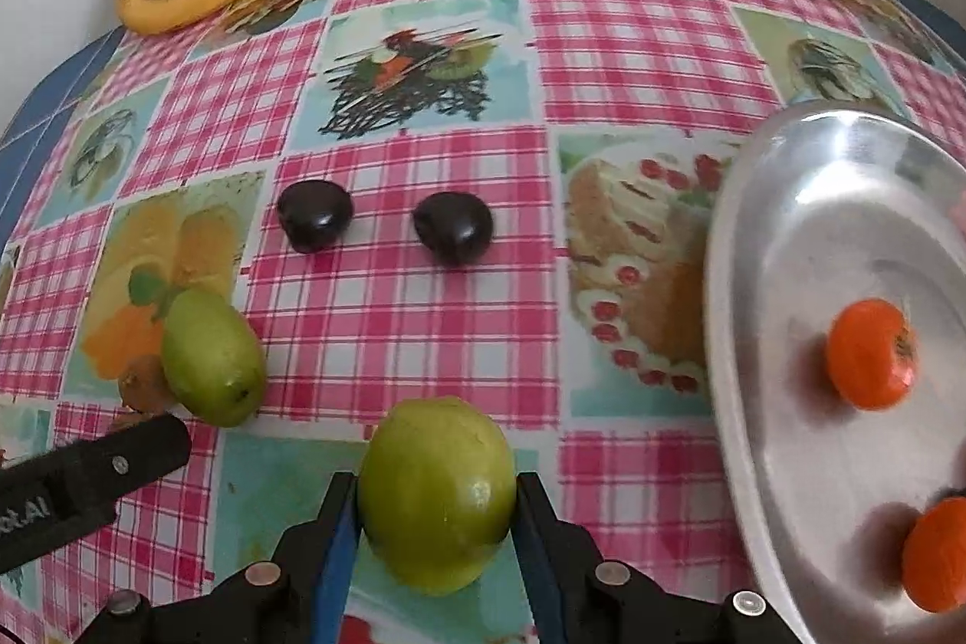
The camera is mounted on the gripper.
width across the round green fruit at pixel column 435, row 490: 38 mm
